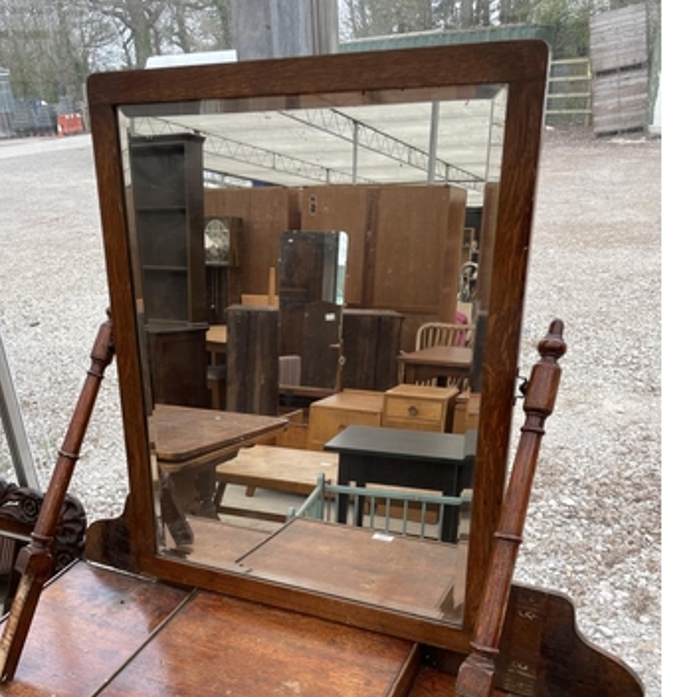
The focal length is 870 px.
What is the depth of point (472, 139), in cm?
97.1
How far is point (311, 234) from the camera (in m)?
1.15
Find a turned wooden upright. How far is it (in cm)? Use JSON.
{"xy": [494, 597], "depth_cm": 97.9}
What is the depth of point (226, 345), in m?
1.23
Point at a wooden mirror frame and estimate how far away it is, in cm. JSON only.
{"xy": [503, 284], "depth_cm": 97.6}
